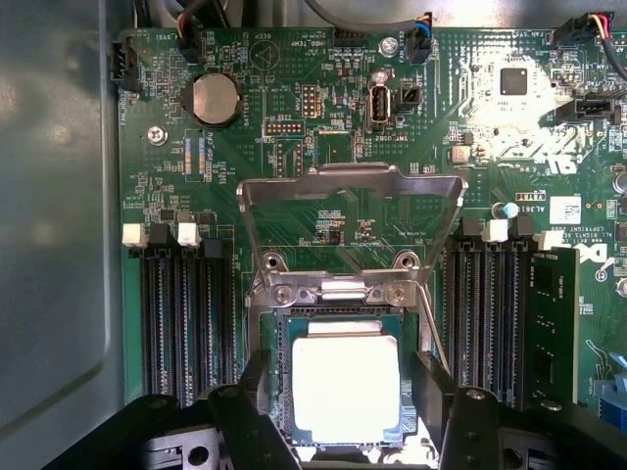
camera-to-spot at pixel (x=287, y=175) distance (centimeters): 16.0
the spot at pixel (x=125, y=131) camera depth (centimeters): 15.9
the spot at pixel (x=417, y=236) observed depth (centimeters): 16.1
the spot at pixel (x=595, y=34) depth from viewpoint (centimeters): 14.7
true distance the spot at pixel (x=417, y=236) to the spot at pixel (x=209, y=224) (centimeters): 8.7
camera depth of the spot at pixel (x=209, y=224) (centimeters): 16.1
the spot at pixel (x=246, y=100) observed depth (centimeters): 15.9
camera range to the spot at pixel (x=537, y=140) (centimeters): 15.9
